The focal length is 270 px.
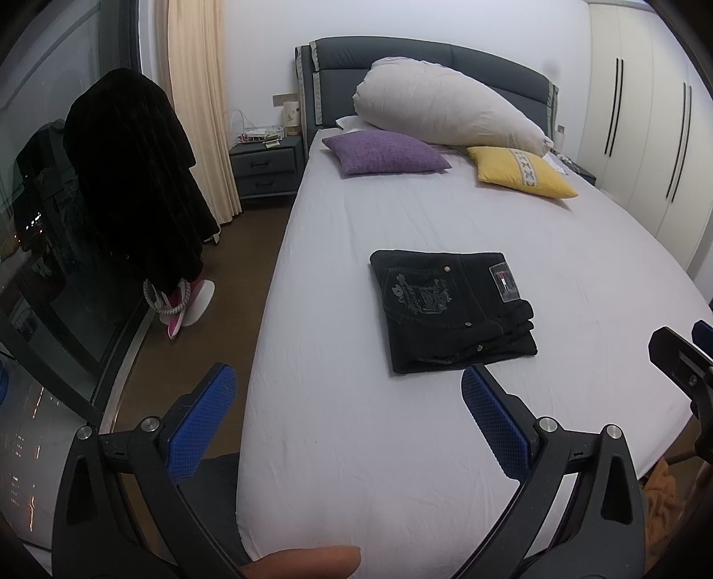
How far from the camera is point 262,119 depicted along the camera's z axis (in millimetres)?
1707

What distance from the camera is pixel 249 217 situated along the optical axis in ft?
6.032

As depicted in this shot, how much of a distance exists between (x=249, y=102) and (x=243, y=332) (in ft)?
5.502

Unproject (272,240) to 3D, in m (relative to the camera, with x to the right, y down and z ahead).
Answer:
(-0.501, -0.305, 1.612)

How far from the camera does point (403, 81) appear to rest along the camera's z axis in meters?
1.004

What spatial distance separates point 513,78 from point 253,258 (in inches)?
90.24

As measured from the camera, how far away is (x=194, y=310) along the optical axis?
116.8 cm

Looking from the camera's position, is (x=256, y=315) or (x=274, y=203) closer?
(x=256, y=315)

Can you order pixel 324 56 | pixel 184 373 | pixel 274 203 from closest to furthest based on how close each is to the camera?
1. pixel 184 373
2. pixel 324 56
3. pixel 274 203

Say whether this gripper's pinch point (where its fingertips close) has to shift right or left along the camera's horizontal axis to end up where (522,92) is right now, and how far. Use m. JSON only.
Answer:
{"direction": "right", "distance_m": 1.314}

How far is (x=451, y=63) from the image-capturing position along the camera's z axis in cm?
133.5

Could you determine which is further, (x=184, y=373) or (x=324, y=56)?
(x=324, y=56)

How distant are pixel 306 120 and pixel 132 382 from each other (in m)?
1.879

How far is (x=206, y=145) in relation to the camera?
1323 millimetres

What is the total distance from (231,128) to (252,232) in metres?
0.909

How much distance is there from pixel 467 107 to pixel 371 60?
90.7 cm

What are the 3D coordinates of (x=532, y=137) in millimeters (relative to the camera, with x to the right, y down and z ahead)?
(824, -709, 937)

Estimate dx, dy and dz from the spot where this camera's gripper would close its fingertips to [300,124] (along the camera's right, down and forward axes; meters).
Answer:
(-0.390, -1.231, 1.567)

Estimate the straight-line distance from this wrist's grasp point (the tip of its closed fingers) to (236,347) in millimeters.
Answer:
1059

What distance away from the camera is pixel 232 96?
1.532 meters

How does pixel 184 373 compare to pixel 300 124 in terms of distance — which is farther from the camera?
pixel 300 124

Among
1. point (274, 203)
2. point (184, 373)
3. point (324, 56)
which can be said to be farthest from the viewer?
point (274, 203)

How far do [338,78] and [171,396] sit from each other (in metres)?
2.032

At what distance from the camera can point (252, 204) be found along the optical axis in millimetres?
1965

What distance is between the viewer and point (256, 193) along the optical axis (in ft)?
5.587

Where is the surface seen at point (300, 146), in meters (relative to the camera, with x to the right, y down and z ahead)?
(-0.355, -0.940, 1.606)

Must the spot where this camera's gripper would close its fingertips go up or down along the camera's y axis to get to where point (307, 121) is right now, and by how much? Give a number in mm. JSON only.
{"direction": "up", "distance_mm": 1215}
